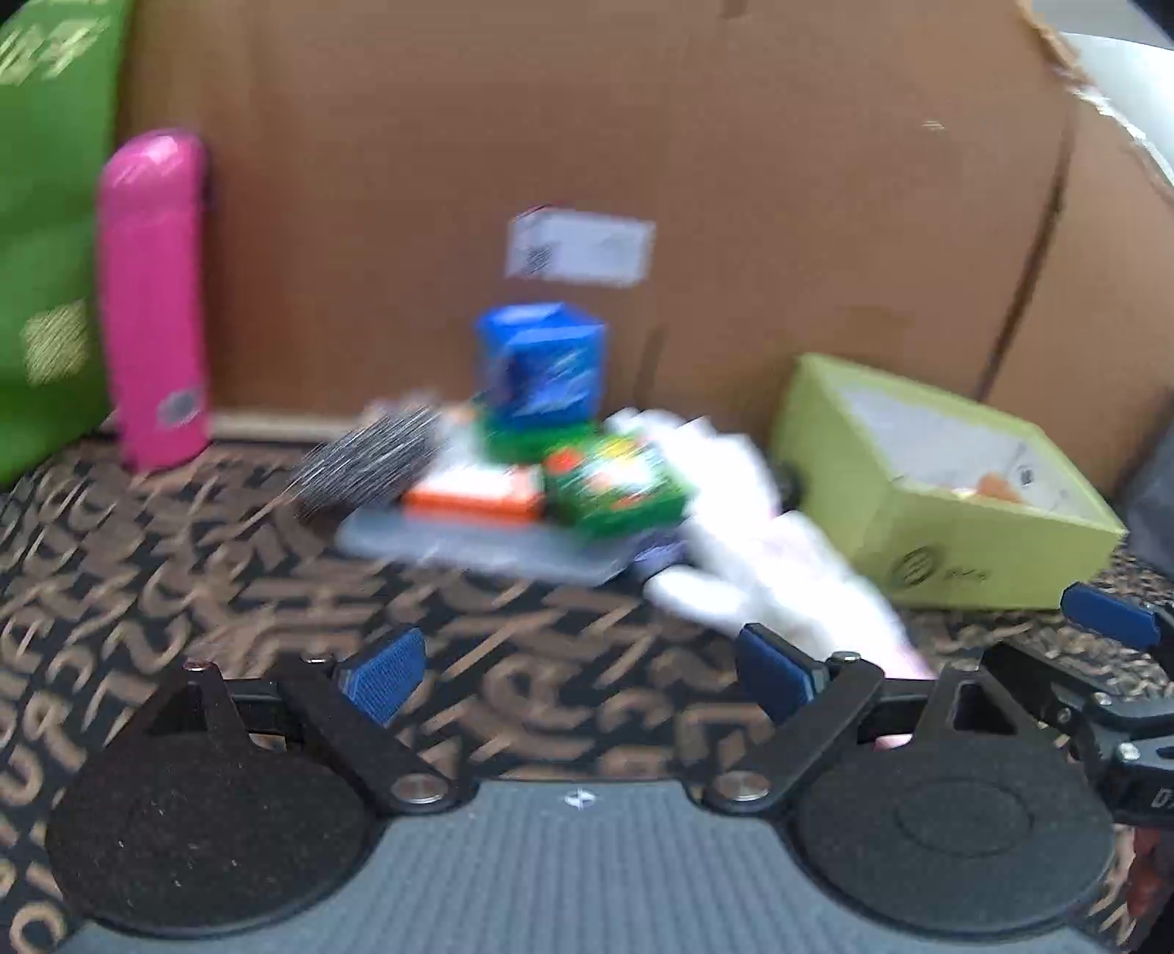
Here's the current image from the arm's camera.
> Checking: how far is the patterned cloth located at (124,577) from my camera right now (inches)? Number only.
7.5
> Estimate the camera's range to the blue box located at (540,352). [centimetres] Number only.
26.6
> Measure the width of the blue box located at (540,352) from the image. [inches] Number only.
2.5
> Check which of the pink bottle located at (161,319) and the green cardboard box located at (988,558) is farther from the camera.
green cardboard box
